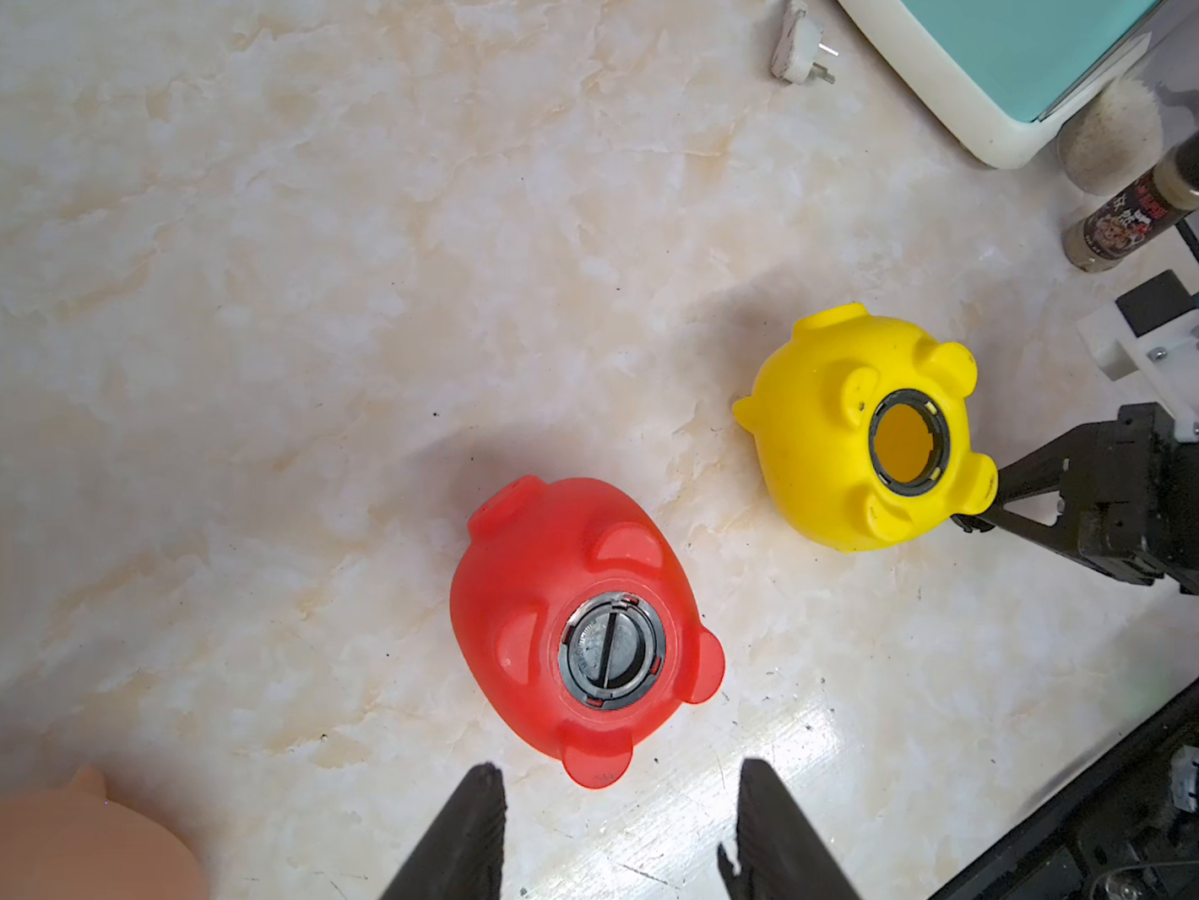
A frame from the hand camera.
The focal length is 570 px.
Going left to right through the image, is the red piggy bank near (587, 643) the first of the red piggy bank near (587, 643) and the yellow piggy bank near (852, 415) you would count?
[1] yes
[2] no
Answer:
[1]
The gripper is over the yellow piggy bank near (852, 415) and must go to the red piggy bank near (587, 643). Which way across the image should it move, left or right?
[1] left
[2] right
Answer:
[1]
